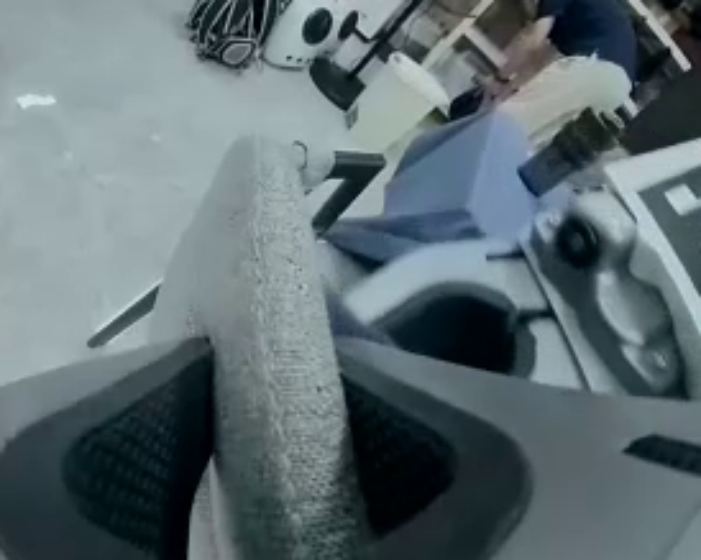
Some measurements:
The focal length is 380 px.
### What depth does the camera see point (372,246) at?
approx. 55.3 centimeters

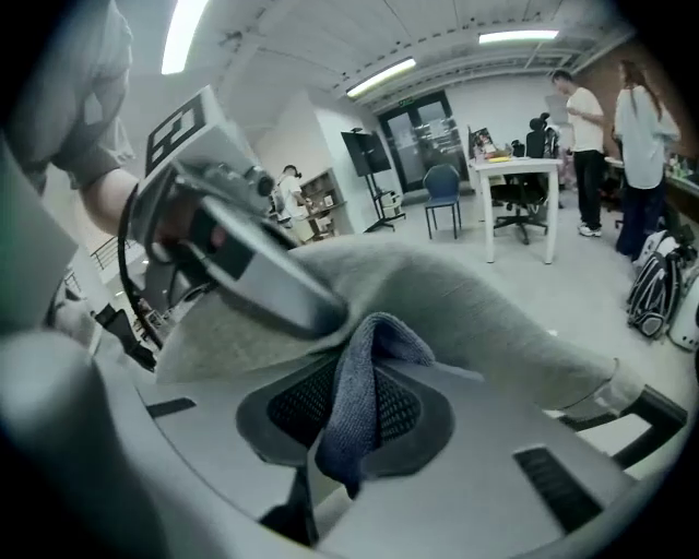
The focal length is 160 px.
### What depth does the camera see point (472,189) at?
approx. 336.9 centimeters

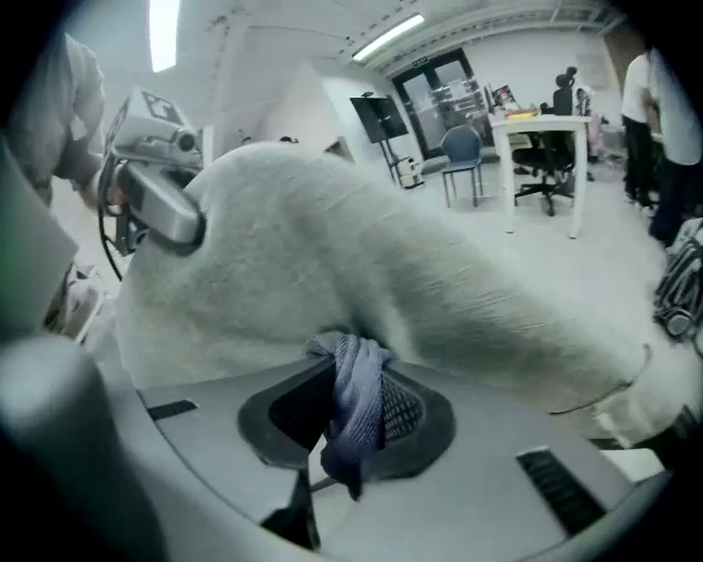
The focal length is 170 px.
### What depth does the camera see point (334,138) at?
approx. 224.0 centimeters

